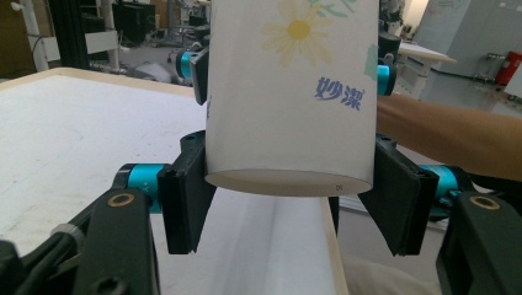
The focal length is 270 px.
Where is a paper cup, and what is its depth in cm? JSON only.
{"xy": [292, 71], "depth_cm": 6.3}
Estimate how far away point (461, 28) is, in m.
4.227
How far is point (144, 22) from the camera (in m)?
3.246
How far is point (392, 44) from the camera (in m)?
0.156
